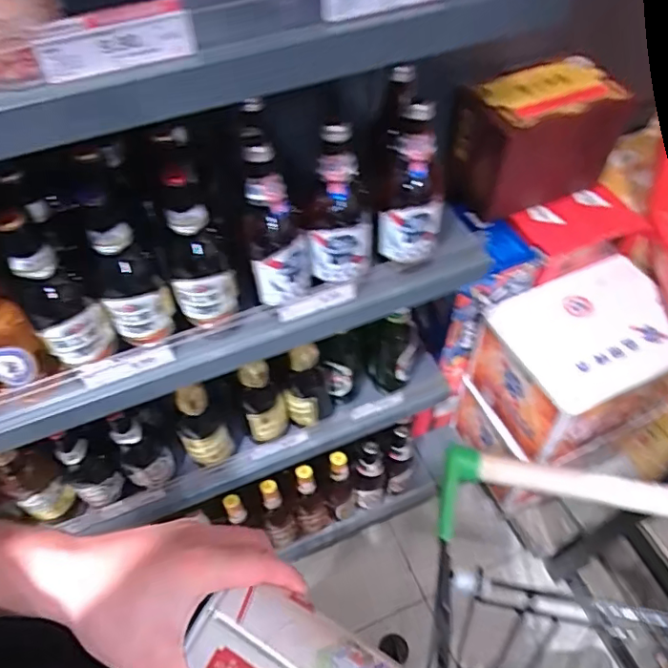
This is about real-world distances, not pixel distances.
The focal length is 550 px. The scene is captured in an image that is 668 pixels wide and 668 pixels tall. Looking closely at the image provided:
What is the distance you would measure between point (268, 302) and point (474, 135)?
56.5 centimetres

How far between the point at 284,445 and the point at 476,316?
1.475 feet

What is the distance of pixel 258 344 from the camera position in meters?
0.70

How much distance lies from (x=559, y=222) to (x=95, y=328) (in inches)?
35.52

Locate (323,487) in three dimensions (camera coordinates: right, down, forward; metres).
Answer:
(-0.021, 0.325, 1.172)

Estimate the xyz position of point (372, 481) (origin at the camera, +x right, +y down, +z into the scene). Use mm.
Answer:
(85, 324, 1213)

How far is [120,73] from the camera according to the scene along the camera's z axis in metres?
0.40

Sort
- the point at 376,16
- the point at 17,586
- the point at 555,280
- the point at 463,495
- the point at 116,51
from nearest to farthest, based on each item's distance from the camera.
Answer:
the point at 17,586
the point at 116,51
the point at 376,16
the point at 555,280
the point at 463,495

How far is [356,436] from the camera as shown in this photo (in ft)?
3.37

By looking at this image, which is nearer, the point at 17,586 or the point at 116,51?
the point at 17,586

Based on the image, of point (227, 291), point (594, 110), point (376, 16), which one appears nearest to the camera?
point (376, 16)

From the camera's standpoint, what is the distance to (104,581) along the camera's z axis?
0.34 meters

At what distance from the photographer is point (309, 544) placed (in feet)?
4.26

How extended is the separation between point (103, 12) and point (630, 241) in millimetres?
1068

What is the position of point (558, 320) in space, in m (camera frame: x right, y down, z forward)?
(0.428, -0.026, 1.051)

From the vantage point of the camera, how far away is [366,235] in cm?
66.1

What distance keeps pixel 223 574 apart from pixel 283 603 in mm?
48

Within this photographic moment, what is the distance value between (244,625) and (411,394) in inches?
28.18

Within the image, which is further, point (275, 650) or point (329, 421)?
point (329, 421)

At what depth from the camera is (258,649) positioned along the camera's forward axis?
0.34 meters

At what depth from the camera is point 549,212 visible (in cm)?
111.4

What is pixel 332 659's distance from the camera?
344 mm

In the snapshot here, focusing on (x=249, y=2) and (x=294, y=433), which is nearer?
(x=249, y=2)
